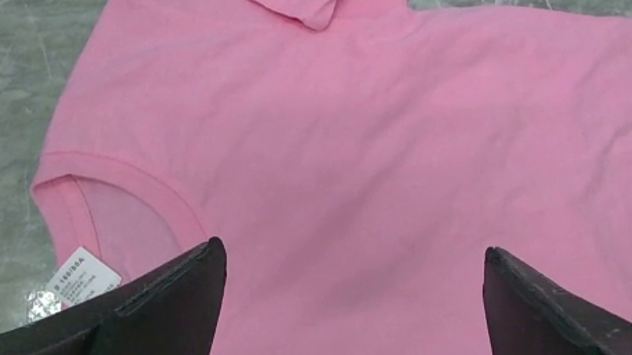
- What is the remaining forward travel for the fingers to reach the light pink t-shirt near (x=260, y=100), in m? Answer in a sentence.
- For the fingertips to be even with the light pink t-shirt near (x=260, y=100), the arm must advance 0.212 meters.
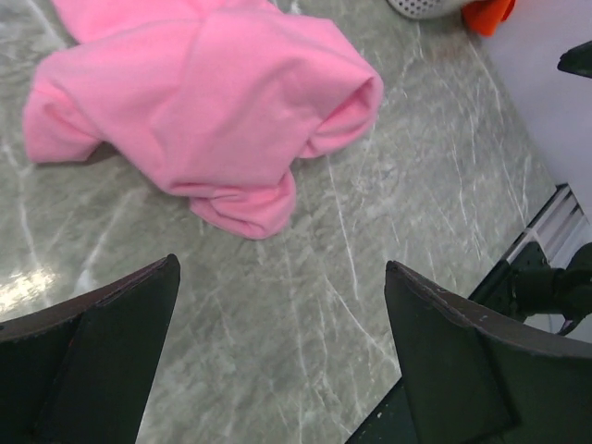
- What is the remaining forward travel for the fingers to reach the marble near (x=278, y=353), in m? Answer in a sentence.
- For the fingertips to be even with the marble near (x=278, y=353), the arm must advance 0.042 meters.
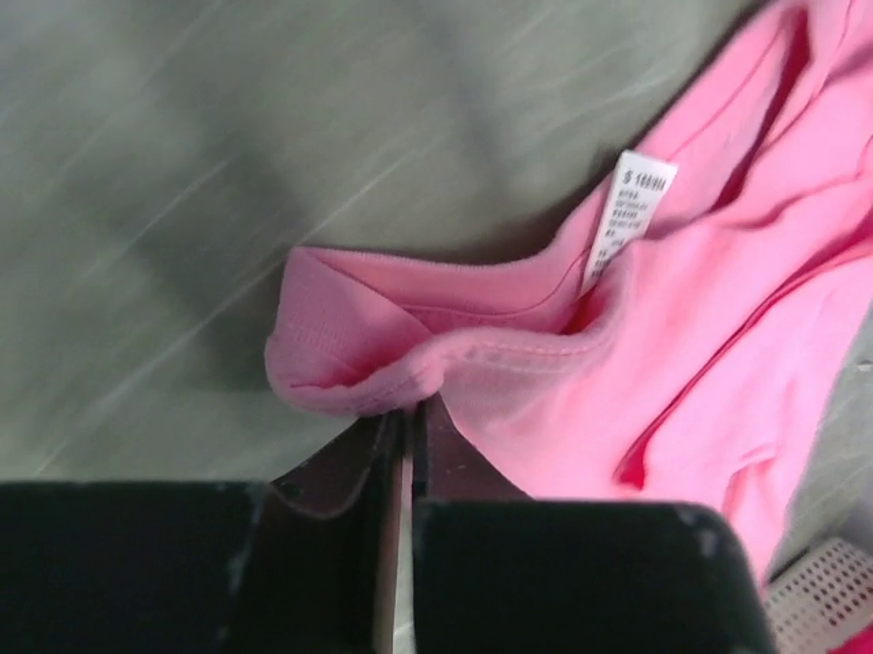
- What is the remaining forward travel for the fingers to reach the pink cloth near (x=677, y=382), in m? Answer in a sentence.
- For the fingertips to be even with the pink cloth near (x=677, y=382), the arm must advance 0.037 meters.
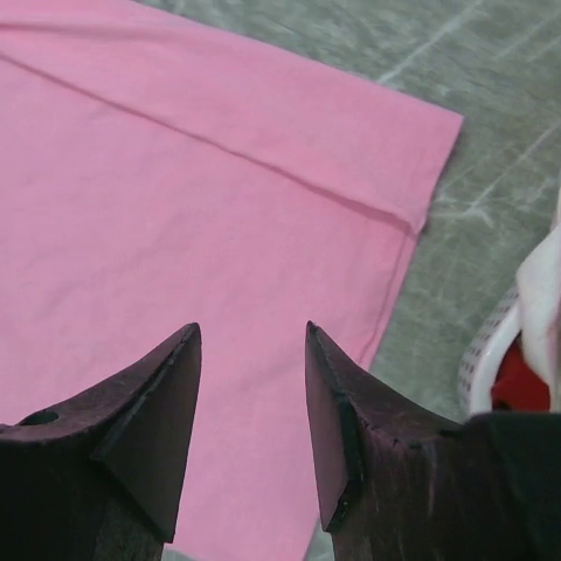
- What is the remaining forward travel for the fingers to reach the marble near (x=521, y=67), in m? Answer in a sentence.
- For the fingertips to be even with the marble near (x=521, y=67), the arm must advance 0.270 meters.
